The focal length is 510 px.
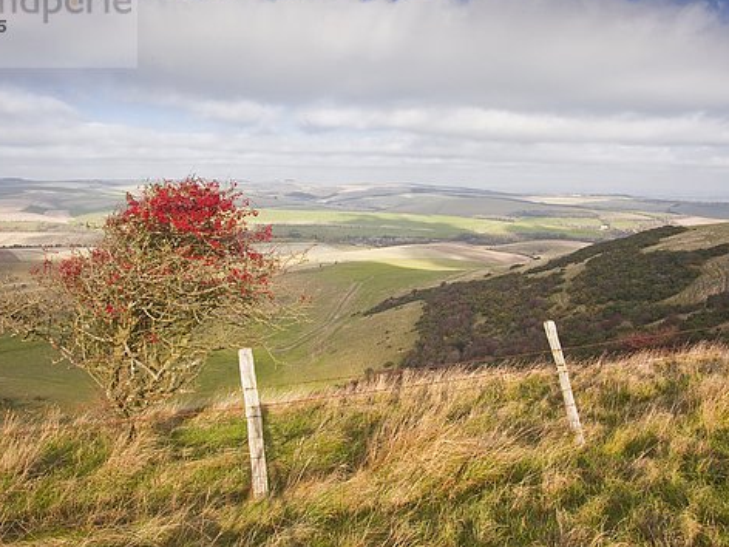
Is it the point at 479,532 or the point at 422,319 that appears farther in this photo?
the point at 422,319

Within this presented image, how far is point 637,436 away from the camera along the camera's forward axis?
23.5 ft

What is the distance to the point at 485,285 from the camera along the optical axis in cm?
5902

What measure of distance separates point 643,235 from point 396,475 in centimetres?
6141

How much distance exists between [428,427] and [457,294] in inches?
2002

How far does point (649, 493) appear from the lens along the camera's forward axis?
18.3 ft

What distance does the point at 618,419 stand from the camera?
8.03 meters

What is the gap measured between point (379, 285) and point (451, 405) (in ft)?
233

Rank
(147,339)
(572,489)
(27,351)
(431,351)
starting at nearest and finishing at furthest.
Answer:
(572,489), (147,339), (431,351), (27,351)

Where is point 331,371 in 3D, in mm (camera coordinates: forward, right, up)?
(42076, -2751, -8126)

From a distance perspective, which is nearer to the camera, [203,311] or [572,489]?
[572,489]

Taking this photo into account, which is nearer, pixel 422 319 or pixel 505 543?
pixel 505 543

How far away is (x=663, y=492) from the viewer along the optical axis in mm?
5674

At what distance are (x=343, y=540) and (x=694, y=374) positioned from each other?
8872 millimetres

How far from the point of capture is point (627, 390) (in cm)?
954

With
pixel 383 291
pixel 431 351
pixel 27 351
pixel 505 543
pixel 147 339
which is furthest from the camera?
pixel 383 291

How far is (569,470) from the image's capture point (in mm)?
6127

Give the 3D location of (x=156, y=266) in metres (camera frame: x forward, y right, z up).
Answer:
(8.00, -3.28, 0.11)

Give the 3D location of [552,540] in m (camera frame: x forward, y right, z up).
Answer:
(4.80, 1.77, -2.51)

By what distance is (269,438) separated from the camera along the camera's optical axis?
801cm

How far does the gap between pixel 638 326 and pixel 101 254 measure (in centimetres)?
3285

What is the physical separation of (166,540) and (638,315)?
3593cm

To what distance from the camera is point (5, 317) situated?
26.8 feet
